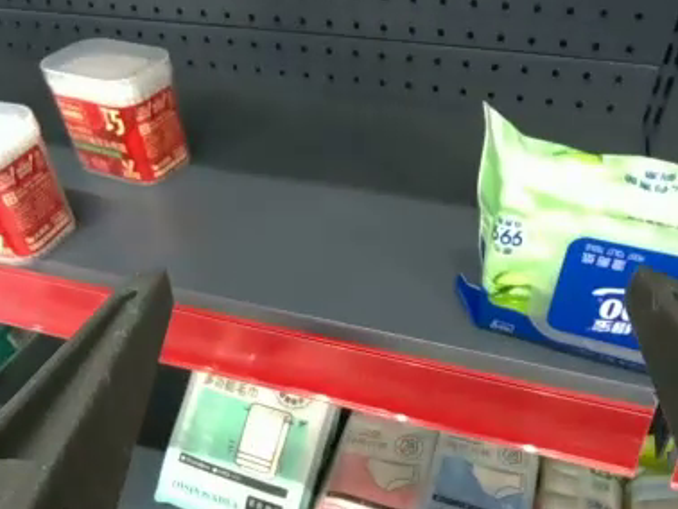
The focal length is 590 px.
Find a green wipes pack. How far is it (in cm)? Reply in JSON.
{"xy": [250, 441], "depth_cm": 68.1}
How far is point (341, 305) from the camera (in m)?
0.343
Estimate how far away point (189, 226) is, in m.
0.403
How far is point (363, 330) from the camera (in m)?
0.328
